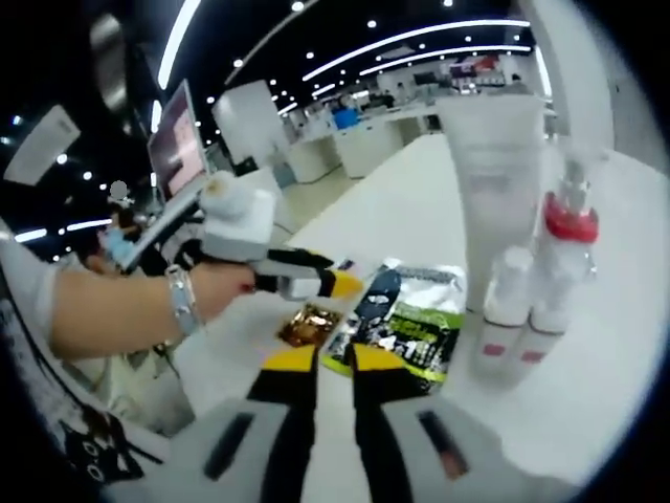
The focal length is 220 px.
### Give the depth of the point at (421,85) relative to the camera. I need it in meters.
In camera coordinates, the point at (421,85) has a depth of 3.344 m.

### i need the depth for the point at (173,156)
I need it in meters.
Measured from the camera, the point at (173,156) is 0.404 m away.

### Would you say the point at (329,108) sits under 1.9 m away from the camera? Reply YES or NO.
NO

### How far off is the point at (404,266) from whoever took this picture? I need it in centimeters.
In camera coordinates, the point at (404,266) has a depth of 27.0 cm.

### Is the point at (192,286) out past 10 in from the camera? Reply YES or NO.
NO

